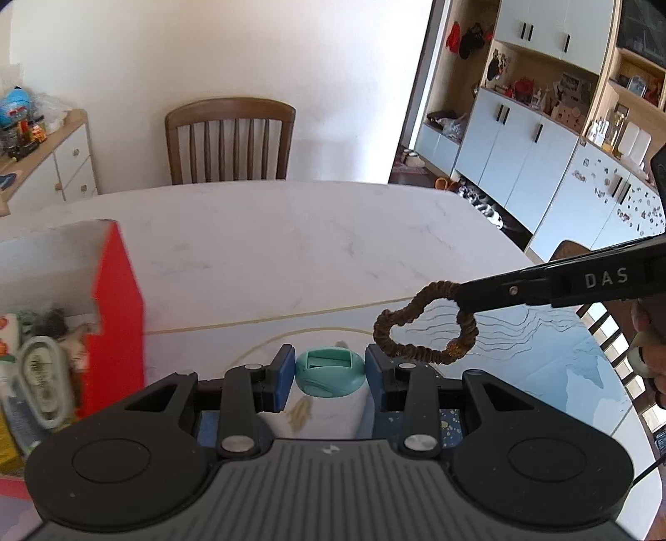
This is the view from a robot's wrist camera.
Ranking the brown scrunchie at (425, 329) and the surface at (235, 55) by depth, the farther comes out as the surface at (235, 55).
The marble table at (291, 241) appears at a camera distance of 406mm.
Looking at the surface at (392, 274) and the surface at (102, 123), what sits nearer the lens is the surface at (392, 274).
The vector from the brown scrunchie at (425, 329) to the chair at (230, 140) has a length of 976mm.
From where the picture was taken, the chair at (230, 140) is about 997mm away.
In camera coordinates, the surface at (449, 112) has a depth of 2625mm.
